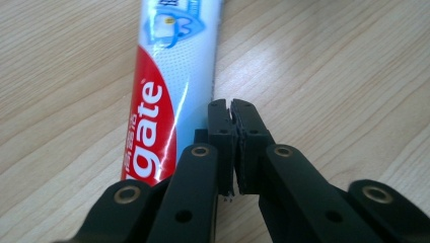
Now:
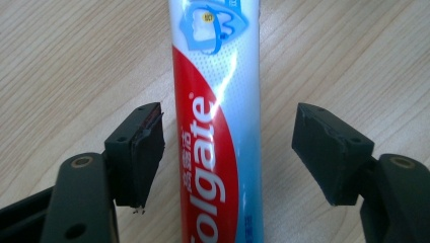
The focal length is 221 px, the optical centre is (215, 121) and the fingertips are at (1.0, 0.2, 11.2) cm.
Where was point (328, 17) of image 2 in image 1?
[285, 40]
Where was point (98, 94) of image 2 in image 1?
[66, 84]
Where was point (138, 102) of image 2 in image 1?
[102, 95]
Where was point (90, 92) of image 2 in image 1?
[58, 81]
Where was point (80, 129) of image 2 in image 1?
[37, 115]
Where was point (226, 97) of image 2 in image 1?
[174, 82]
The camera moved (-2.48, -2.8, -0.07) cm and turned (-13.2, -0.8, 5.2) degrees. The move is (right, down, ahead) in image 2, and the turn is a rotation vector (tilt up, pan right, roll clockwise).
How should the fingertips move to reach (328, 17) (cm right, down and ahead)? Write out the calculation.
Match in image 1: (285, 40)
Lens distortion: small
With the camera's turn undone = (285, 40) rotated by (13.2, 0.8, -5.2) degrees = (286, -32)
Parallax in y = -32 - 17 = -49 px
Pixels from centre = -32 - 121 = -153 px
Depth = (focal length * move down - pixels from centre * move ahead) / parallax = (221 * (-2.8) - (-153) * (-0.07)) / (-49) = (-618.8 - 10.71) / (-49) = -629.51 / (-49) = 12.8 cm
Right of the camera ~ 6.6 cm
Down from the camera ~ -6.2 cm
From the fingertips = (right, down, depth) - fingertips = (6.6, -6.2, 12.8) - (1.0, 0.2, 11.2) = (5.6, -6.4, 1.6) cm
Is that point where the fingertips would close? no
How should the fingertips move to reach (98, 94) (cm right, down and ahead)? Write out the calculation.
Match in image 1: (66, 84)
Lens distortion: small
With the camera's turn undone = (66, 84) rotated by (13.2, 0.8, -5.2) degrees = (56, 44)
Parallax in y = 44 - 94 = -50 px
Pixels from centre = 44 - 121 = -77 px
Depth = (focal length * move down - pixels from centre * move ahead) / parallax = (221 * (-2.8) - (-77) * (-0.07)) / (-50) = (-618.8 - 5.39) / (-50) = -624.19 / (-50) = 12.5 cm
Right of the camera = (x - centre x) * depth / focal length = (98 - 215) * 12.5 / 221 = -6.6 cm
Down from the camera = (y - centre y) * depth / focal length = (94 - 121) * 12.5 / 221 = -1.5 cm
From the fingertips = (right, down, depth) - fingertips = (-6.6, -1.5, 12.5) - (1.0, 0.2, 11.2) = (-7.6, -1.7, 1.3) cm
Is that point where the fingertips would close? no
